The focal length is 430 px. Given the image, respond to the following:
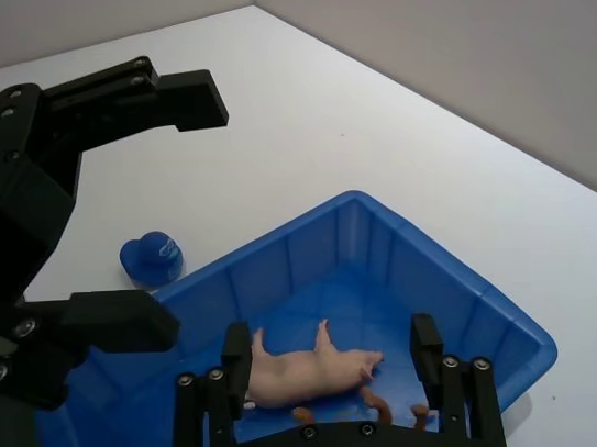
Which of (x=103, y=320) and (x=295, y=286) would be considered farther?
(x=295, y=286)

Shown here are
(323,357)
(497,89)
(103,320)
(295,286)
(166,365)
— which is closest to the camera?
(103,320)

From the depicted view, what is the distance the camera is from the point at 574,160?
0.434 m

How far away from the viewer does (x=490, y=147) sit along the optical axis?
47.1cm

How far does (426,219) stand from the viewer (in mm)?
410

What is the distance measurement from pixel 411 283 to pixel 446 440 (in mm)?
205

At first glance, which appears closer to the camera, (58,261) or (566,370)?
(566,370)

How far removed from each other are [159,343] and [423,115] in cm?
48.6

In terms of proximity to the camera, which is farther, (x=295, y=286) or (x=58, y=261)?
(x=58, y=261)

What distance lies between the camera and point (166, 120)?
0.495ft

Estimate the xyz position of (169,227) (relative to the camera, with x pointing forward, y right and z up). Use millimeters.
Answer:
(419, -122, -4)

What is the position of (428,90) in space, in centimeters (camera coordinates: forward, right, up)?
(55.6, 17.0, 17.4)

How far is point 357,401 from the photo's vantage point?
287 mm

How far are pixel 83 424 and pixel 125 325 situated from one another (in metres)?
0.184

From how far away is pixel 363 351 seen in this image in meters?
0.288

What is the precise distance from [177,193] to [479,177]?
0.314 m

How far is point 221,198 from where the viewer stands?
1.461ft

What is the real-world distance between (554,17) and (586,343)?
294 mm

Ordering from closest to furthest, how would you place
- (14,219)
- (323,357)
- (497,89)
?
(14,219) < (323,357) < (497,89)

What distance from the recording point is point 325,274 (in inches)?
14.21

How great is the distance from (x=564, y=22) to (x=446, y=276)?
0.939ft

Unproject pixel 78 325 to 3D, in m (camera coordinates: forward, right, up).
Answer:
(0.099, -0.049, -0.023)

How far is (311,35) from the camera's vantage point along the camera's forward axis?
71.4 cm
